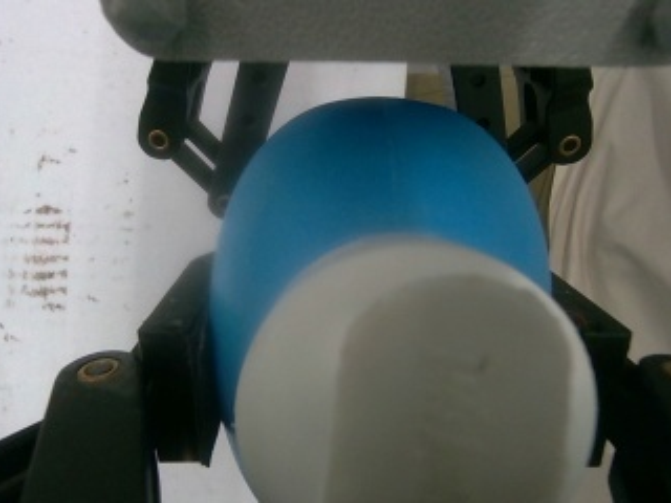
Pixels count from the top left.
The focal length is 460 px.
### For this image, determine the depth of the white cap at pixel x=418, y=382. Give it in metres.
0.049 metres.

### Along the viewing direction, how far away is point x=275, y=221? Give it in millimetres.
62 millimetres.

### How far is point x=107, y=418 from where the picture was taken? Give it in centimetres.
The depth is 5.8 centimetres.

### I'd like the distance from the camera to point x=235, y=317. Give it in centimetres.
I'd say 6.7 centimetres.

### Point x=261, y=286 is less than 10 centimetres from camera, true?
Yes.

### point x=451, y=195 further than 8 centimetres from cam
No.

